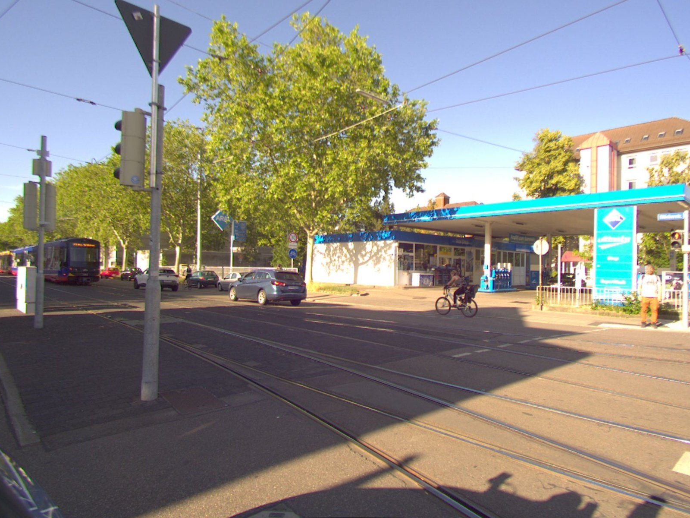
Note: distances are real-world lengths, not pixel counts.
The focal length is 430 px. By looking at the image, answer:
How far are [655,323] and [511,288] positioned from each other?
1677cm

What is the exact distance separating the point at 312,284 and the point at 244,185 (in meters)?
12.9

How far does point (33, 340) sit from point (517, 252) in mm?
40881

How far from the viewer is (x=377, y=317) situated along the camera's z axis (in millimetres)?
13903

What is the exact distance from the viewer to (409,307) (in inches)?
765

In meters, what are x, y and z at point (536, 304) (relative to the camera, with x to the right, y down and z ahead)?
(8.90, 2.07, 19.80)

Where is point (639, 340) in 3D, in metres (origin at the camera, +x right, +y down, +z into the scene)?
(6.80, 1.83, 9.77)

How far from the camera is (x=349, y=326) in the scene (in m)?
11.4

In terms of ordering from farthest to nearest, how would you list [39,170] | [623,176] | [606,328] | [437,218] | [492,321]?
[623,176] → [437,218] → [492,321] → [606,328] → [39,170]

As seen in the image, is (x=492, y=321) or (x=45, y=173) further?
(x=492, y=321)

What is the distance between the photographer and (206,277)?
116 ft

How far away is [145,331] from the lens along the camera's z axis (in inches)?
397

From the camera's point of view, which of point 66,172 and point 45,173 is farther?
point 66,172

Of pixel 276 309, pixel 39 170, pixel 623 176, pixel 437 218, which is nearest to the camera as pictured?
pixel 39 170

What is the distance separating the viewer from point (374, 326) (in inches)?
448

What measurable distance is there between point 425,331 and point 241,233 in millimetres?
33099

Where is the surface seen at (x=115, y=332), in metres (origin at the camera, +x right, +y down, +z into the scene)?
(-5.23, 1.62, 9.95)

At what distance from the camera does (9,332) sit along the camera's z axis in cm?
981

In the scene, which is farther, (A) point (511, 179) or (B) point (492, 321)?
(A) point (511, 179)

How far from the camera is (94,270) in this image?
31295 millimetres

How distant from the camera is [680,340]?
9969 mm

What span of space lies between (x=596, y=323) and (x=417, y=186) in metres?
14.2

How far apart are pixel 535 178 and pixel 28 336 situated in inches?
2211
